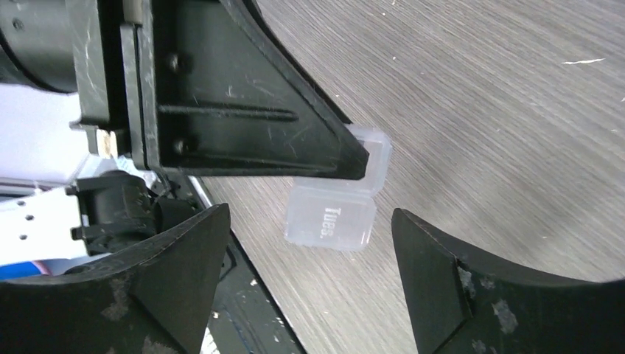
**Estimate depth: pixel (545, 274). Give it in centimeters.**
7.4 centimeters.

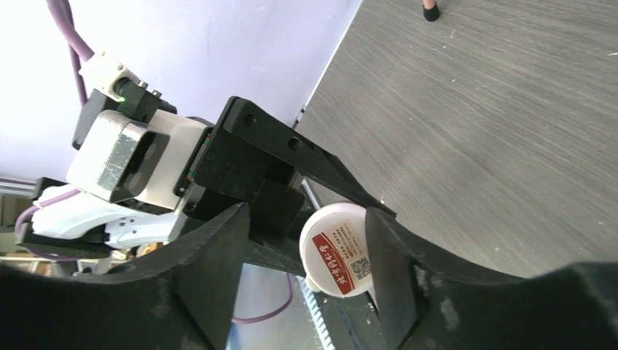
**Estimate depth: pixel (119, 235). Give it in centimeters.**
46.2 centimeters.

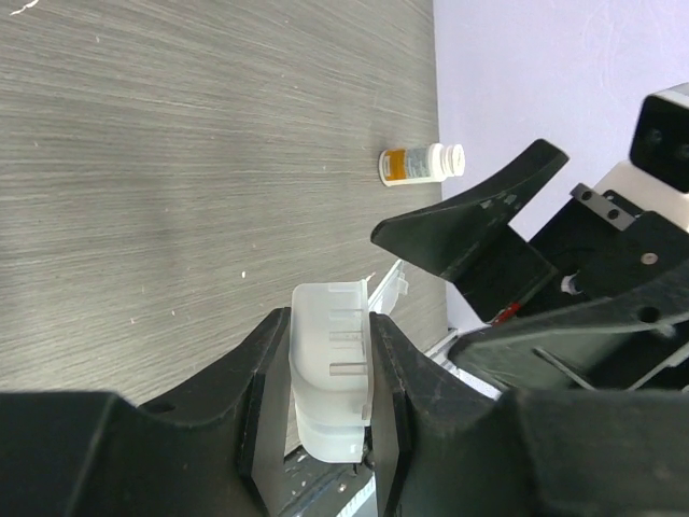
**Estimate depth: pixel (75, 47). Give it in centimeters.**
29.0 centimeters.

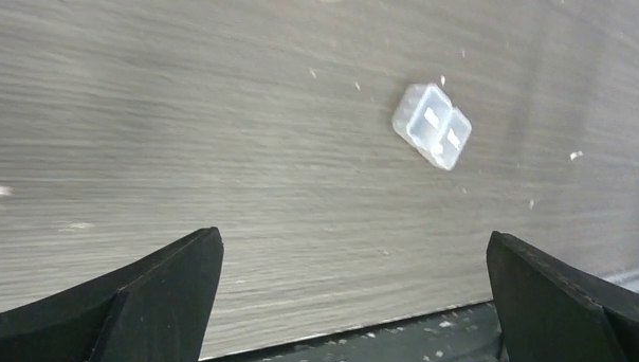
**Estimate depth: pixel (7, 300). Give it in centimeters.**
21.1 centimeters.

